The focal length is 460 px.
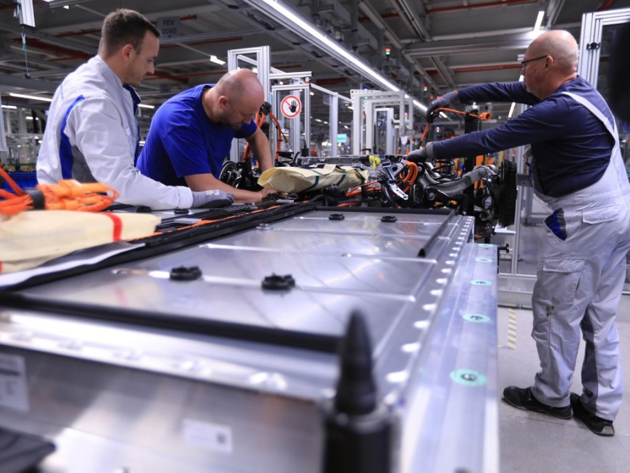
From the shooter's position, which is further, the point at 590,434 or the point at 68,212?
the point at 590,434

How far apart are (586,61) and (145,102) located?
16.0 meters

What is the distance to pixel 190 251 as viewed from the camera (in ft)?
3.92

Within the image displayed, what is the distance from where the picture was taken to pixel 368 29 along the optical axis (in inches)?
380

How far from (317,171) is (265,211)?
0.62 meters

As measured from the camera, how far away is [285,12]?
425 cm

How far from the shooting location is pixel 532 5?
8179 mm

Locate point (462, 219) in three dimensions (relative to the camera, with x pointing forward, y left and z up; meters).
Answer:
(2.11, -0.67, 0.08)

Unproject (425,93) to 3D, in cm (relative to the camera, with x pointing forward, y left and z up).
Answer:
(1580, -378, 490)

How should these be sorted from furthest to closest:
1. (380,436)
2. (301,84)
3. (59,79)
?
(59,79) → (301,84) → (380,436)

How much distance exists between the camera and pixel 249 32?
323 inches

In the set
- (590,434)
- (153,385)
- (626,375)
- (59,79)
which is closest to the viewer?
(153,385)

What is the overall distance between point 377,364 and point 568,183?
222cm

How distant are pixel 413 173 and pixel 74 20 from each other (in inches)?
311

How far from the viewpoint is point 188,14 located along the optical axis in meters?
7.26

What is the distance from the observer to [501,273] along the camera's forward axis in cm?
505

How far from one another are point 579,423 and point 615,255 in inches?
38.1

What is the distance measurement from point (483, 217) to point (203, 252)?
6.45ft

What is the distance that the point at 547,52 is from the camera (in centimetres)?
240

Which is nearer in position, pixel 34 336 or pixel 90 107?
pixel 34 336

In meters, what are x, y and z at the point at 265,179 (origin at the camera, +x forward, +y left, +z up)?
(2.19, 0.23, 0.27)

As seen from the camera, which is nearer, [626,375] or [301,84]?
[626,375]

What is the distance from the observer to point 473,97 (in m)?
3.07
